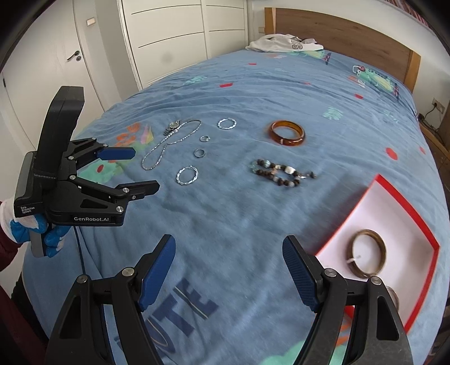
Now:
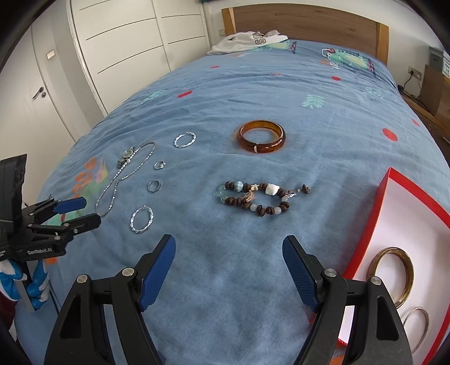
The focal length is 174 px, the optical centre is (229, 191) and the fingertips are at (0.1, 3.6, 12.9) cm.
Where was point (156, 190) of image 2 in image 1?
[201, 156]
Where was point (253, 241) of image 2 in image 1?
[273, 200]
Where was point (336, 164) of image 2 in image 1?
[338, 164]
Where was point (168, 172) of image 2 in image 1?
[212, 145]
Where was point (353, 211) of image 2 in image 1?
[344, 198]
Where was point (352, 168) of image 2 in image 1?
[350, 170]
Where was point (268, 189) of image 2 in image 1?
[287, 169]
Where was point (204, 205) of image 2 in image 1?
[240, 172]
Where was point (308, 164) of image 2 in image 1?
[317, 159]
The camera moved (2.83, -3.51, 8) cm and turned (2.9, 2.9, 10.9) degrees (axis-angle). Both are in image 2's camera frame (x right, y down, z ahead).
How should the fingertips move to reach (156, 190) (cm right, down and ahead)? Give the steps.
Match in image 1: (201, 156)
Lens distortion: too large to triangulate
Estimated depth ≈ 23.5 cm
Right of the camera ≈ -10.4 cm
Down from the camera ≈ -0.2 cm
From the fingertips = (right, down, depth) - fingertips = (-10.4, -0.2, 23.5) - (0.1, 3.6, 12.9) = (-10.5, -3.8, 10.6) cm
Between the fingers? no
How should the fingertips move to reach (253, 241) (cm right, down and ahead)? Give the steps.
Match in image 1: (273, 200)
Lens distortion: small
Without the rotation = (273, 200) rotated by (-2.9, -2.9, -10.9) degrees = (266, 201)
Parallax in y = 201 - 241 = -40 px
Pixels from centre = 201 - 191 = 10 px
Depth = (focal length * move down - pixels from centre * move ahead) / parallax = (174 * (-3.51) - 10 * 8) / (-40) = (-610.74 - 80) / (-40) = -690.74 / (-40) = 17.3 cm
Right of the camera ≈ 2.6 cm
Down from the camera ≈ 5.2 cm
From the fingertips = (right, down, depth) - fingertips = (2.6, 5.2, 17.3) - (0.1, 3.6, 12.9) = (2.5, 1.6, 4.4) cm
Between the fingers? no
